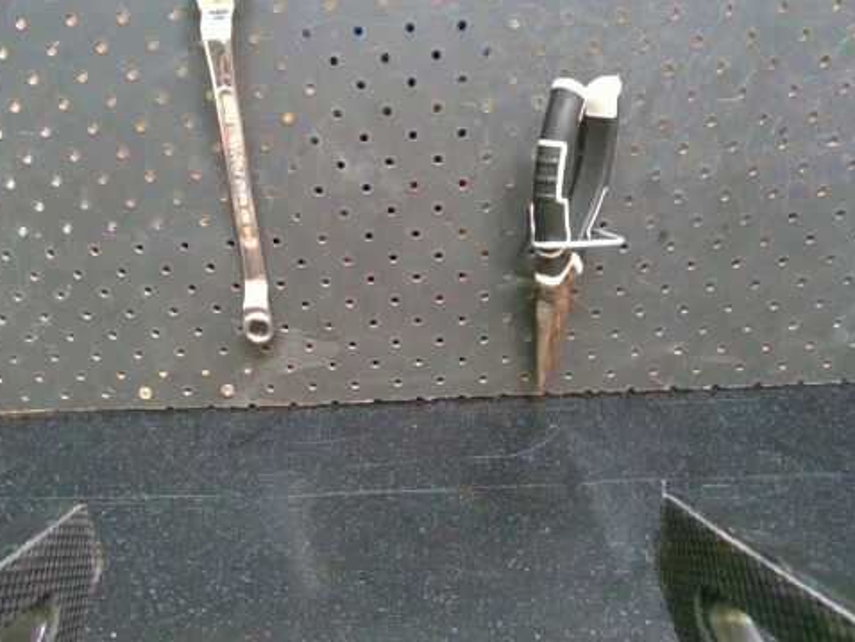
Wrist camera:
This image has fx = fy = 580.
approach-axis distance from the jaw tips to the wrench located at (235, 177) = 23.4 cm
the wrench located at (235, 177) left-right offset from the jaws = left: 8.3 cm
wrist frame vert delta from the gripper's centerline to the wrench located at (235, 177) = up: 0.5 cm
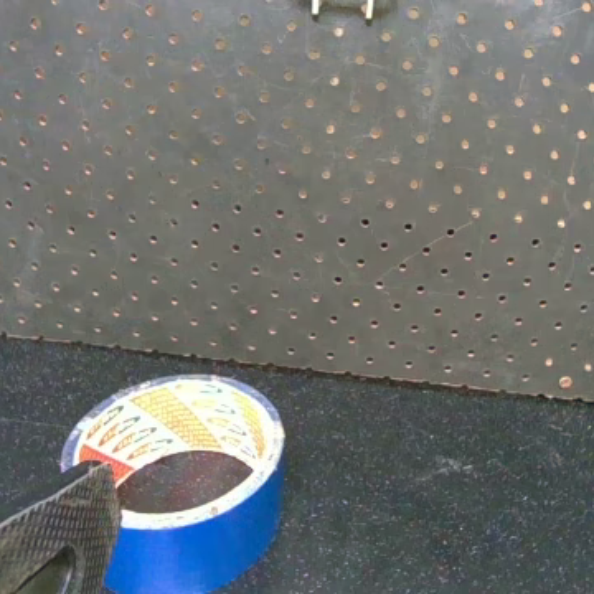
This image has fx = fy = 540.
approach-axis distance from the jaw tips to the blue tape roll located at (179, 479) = 12.6 cm
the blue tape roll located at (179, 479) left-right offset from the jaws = left: 9.6 cm
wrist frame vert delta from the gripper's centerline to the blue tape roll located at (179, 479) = down: 13.7 cm
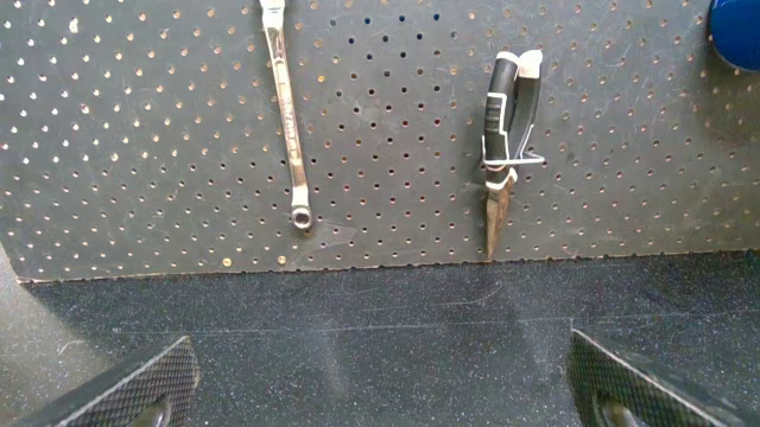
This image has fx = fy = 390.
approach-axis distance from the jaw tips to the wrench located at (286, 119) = 23.3 cm
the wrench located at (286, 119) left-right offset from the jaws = left: 8.3 cm
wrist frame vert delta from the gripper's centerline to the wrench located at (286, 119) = up: 0.5 cm
